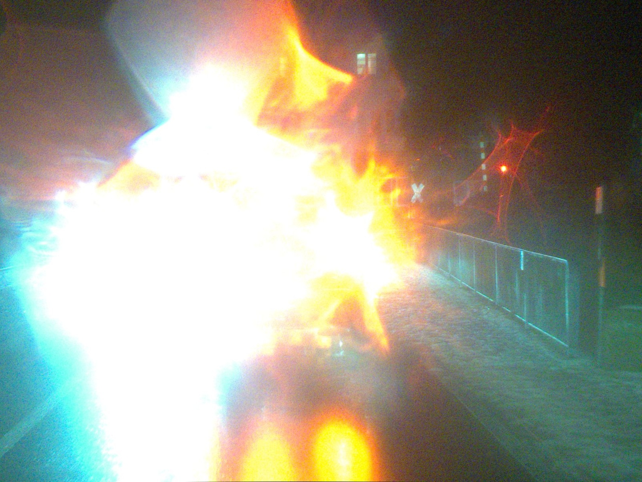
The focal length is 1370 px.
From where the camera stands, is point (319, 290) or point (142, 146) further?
point (142, 146)

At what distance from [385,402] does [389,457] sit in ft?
7.82

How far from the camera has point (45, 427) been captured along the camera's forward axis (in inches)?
381

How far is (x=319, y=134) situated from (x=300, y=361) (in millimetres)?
60353

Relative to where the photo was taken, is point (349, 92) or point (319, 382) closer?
point (319, 382)

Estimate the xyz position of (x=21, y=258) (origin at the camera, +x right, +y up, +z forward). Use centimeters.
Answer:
(-711, -41, 3257)

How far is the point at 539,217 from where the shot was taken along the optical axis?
111 ft

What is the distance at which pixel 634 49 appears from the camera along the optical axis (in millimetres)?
31812

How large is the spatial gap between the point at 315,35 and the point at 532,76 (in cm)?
3768

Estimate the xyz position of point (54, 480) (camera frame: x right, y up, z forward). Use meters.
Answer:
(-1.50, -1.34, 7.72)

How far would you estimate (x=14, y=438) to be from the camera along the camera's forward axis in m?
9.01

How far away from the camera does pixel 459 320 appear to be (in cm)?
1751

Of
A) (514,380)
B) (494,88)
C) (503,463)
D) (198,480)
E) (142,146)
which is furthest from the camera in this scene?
(142,146)

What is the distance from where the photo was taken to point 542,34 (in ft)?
111

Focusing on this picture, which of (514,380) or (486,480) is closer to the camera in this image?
(486,480)

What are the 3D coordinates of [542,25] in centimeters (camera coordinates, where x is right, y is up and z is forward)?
(552, 532, 3426)

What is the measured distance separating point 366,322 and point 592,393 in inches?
113

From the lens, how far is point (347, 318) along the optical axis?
43.5ft

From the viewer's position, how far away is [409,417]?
10.0 m

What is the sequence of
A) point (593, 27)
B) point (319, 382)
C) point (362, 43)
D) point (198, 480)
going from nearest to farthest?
1. point (198, 480)
2. point (319, 382)
3. point (593, 27)
4. point (362, 43)

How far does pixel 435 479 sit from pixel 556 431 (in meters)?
1.77

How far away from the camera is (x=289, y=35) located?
2913 inches

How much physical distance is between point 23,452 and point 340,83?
65154mm
